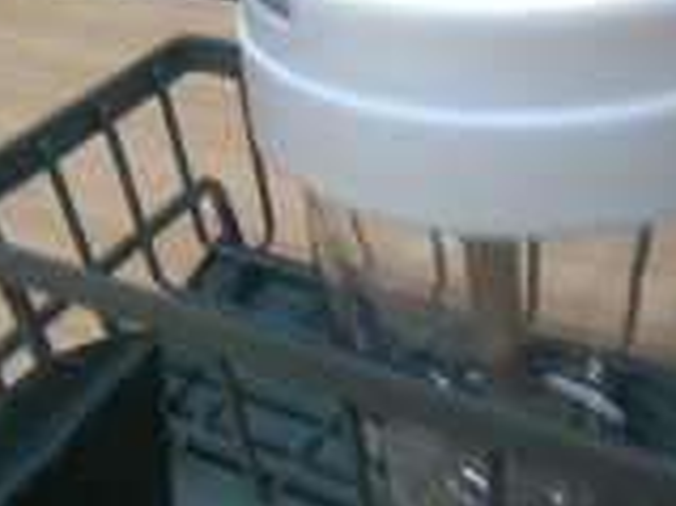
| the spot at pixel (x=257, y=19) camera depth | 12.3 cm |
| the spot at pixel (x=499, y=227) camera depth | 11.5 cm |
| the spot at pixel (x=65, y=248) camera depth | 36.2 cm |
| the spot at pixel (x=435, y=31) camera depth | 10.6 cm |
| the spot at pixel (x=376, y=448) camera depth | 16.8 cm |
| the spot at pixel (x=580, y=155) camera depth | 10.8 cm |
